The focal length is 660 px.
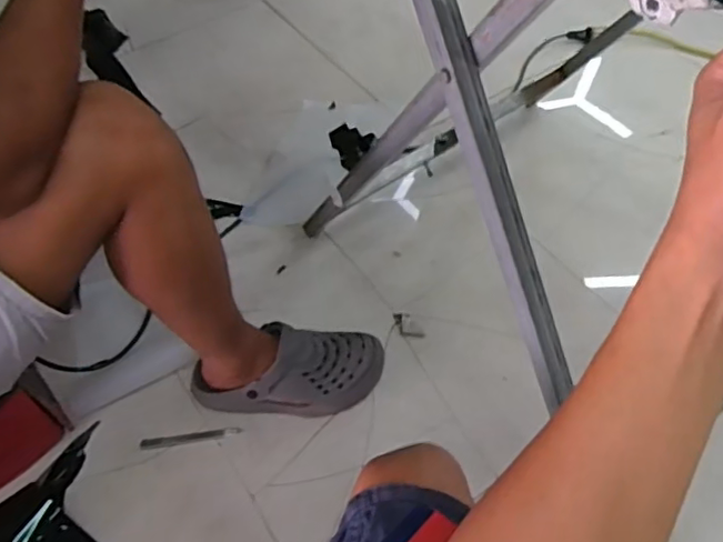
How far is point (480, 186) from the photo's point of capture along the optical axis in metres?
0.59

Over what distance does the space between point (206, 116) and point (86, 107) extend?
2.608 feet

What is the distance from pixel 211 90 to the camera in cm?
141.1

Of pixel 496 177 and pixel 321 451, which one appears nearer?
pixel 496 177

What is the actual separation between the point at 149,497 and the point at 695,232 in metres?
0.78

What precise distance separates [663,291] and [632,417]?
0.179 ft

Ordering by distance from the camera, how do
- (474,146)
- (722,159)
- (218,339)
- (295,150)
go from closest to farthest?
(722,159) < (474,146) < (218,339) < (295,150)

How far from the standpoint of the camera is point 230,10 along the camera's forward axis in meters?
1.60

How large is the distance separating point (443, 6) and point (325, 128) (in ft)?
2.61

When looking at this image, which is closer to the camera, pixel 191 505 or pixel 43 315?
pixel 43 315

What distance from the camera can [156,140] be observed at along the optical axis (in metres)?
0.62

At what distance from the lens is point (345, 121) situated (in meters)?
1.31

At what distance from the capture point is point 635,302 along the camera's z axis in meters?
0.28

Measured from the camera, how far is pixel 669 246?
0.28m

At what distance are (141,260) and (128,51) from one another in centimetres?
100.9

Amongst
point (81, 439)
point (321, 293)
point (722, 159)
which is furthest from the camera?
point (321, 293)

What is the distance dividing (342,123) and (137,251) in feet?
2.44

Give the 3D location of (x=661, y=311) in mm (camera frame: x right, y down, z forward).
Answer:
(127, 17, 277)

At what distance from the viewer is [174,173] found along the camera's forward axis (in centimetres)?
63.8

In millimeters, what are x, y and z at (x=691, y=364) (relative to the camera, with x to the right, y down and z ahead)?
(137, 39, 274)

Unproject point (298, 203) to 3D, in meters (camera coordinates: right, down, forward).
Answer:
(-0.114, -0.121, 1.179)

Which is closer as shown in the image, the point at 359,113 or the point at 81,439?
the point at 81,439

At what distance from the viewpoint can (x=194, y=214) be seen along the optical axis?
0.68 meters
